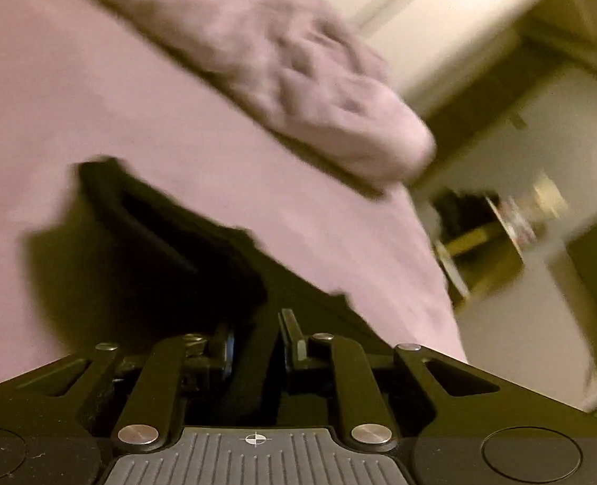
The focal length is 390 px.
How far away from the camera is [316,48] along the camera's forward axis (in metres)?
0.662

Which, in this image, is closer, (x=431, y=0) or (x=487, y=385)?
(x=487, y=385)

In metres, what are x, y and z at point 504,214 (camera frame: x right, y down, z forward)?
(1.199, -0.142, 2.066)

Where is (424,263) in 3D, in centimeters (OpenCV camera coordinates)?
(28.6, 4.8, 86.5)

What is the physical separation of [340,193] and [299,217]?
20.4 centimetres

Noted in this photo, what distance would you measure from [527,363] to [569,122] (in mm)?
1833

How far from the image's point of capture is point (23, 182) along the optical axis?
8.79 inches

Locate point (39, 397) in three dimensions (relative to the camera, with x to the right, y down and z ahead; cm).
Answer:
(-5.0, 3.2, 6.1)

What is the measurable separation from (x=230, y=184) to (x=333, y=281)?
17.2cm

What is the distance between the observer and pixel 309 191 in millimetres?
599

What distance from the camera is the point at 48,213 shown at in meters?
0.229

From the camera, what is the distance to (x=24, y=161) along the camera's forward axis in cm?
23.1

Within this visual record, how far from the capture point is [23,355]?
16.6 cm

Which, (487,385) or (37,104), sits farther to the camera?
(37,104)

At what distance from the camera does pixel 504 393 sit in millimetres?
70

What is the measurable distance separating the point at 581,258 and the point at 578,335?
426 mm

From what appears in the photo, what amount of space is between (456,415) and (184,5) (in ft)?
1.958

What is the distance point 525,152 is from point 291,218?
284.5 cm

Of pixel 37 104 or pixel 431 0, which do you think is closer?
pixel 37 104

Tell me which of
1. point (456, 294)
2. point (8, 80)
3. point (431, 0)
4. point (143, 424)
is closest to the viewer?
point (143, 424)

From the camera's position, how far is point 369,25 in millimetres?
1902

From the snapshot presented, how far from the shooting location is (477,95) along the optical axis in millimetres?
3386

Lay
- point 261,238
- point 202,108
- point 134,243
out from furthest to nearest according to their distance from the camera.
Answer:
point 202,108 → point 261,238 → point 134,243
